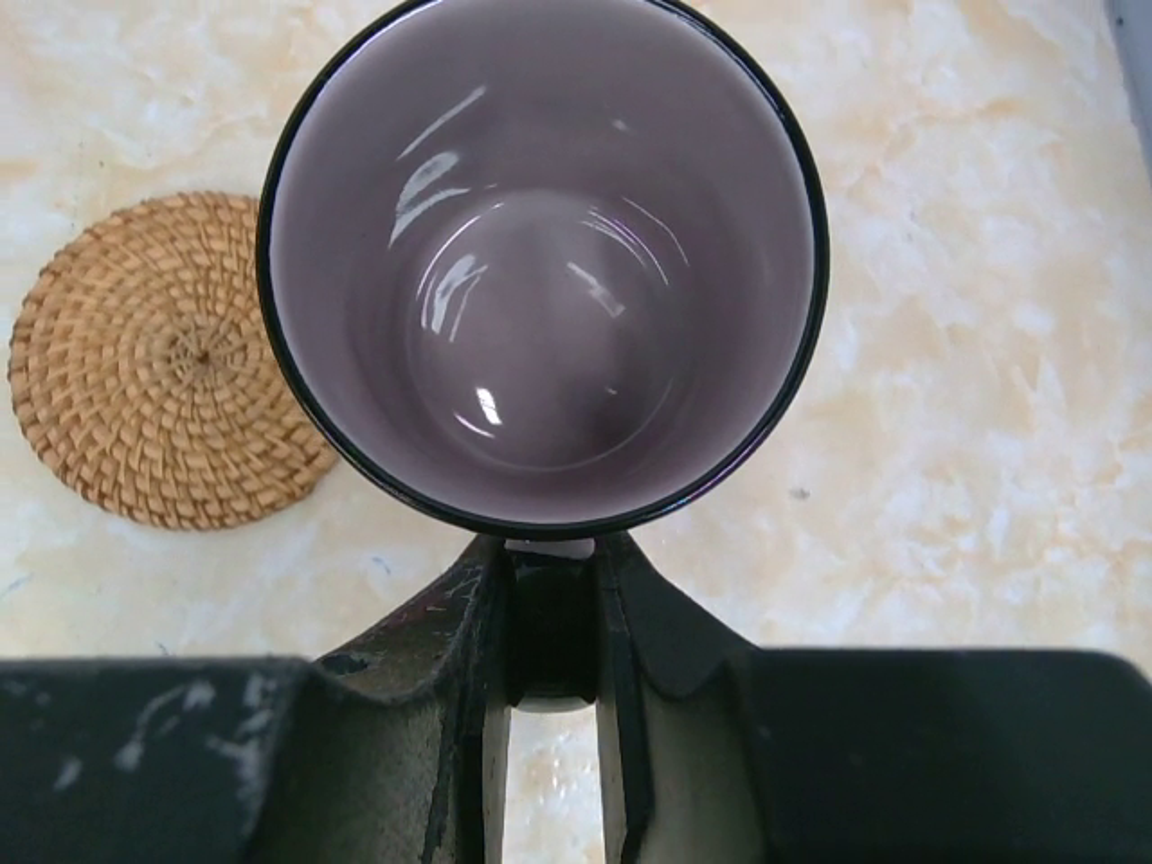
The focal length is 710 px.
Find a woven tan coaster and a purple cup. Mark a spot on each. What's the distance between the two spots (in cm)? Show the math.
Woven tan coaster: at (153, 404), depth ≈ 21.1 cm
Purple cup: at (542, 243), depth ≈ 14.6 cm
Gap across the image ≈ 12.4 cm
Depth gap = 21.1 - 14.6 = 6.5 cm
Distance = √(gap across the image² + depth gap²) = √(12.4² + 6.5²) = 14.0 cm
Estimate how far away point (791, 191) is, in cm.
11.1
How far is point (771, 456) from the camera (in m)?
0.24
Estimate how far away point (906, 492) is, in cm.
24.4
